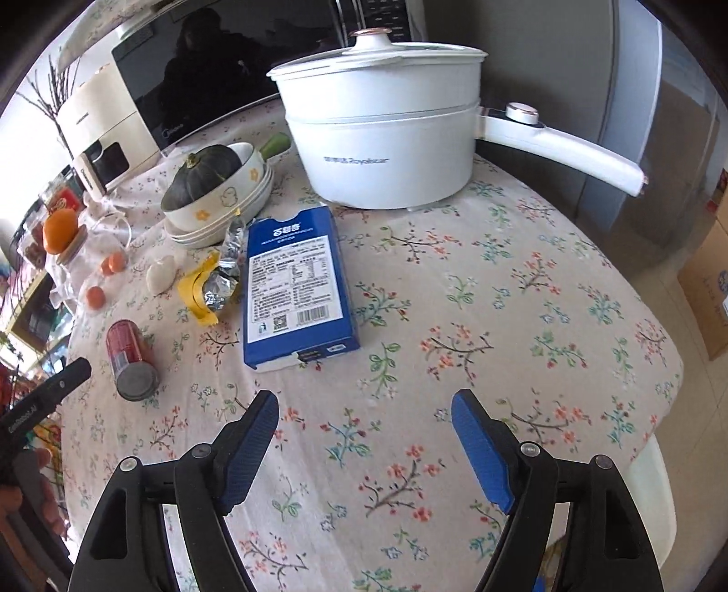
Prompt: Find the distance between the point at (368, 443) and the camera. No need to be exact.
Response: It's about 18 cm away.

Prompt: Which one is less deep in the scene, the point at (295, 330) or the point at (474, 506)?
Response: It looks like the point at (474, 506) is nearer.

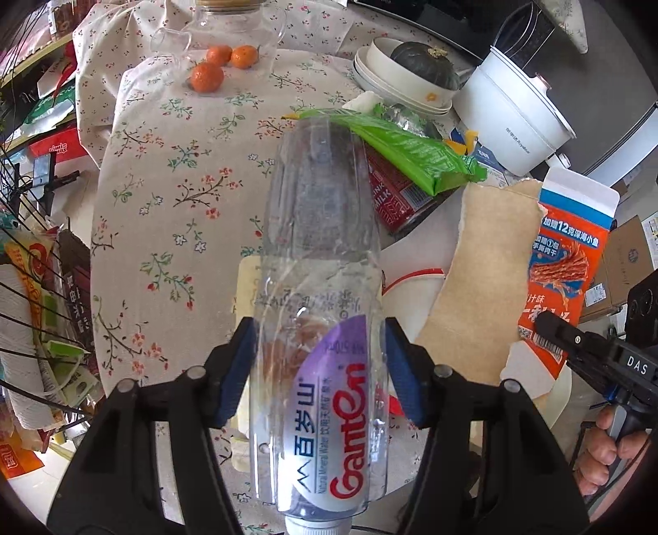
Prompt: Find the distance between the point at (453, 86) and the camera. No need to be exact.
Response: It's about 27 cm away.

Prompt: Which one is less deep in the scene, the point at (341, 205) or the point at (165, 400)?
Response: It looks like the point at (165, 400) is nearer.

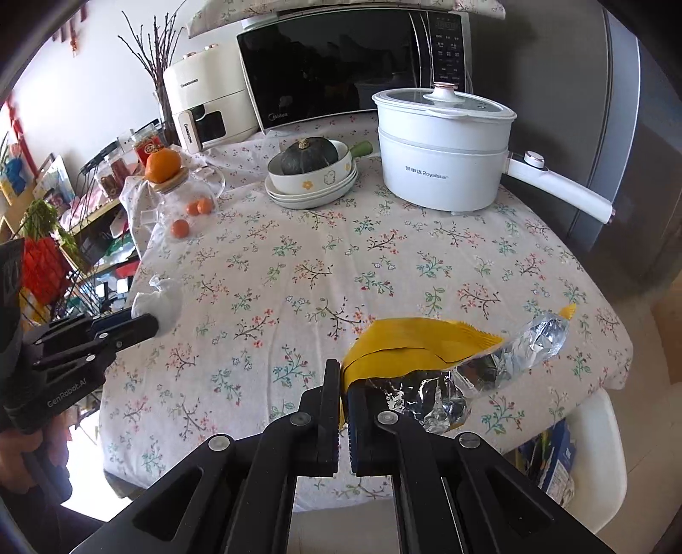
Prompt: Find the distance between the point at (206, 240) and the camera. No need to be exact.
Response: It's about 44 cm away.

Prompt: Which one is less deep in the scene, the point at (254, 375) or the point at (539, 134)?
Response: It looks like the point at (254, 375) is nearer.

